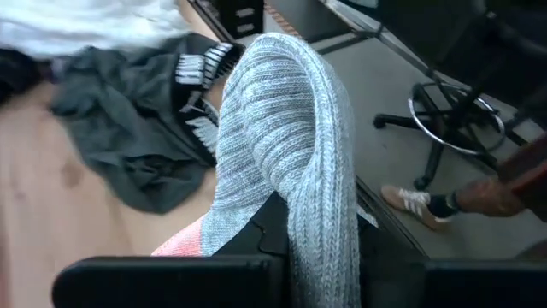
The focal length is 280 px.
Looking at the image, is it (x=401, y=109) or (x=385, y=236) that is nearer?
(x=385, y=236)

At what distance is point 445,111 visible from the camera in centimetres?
134.6

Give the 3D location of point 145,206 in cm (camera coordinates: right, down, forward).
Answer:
(-13.4, 5.1, 28.3)

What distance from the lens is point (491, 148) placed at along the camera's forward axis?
131.6 centimetres

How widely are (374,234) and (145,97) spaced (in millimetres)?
317

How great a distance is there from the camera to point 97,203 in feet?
0.949

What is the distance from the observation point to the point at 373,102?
1.504 m

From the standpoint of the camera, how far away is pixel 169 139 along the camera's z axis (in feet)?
1.006

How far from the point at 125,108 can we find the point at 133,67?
6.9 centimetres

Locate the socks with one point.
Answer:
(286, 162)

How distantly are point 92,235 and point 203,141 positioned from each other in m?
0.143

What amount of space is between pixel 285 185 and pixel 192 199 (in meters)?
0.239

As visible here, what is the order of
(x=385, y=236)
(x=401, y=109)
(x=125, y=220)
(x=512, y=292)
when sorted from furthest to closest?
(x=401, y=109) → (x=125, y=220) → (x=385, y=236) → (x=512, y=292)

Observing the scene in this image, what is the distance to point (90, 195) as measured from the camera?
29.4cm

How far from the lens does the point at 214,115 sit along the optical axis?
0.335 metres

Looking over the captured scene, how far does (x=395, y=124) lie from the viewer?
1402 millimetres

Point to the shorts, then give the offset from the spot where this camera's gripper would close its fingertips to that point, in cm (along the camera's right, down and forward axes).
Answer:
(137, 128), offset (-16.1, -4.9, 19.1)

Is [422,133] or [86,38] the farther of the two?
[422,133]

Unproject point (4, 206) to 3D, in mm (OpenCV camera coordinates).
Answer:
(-275, 51, 279)
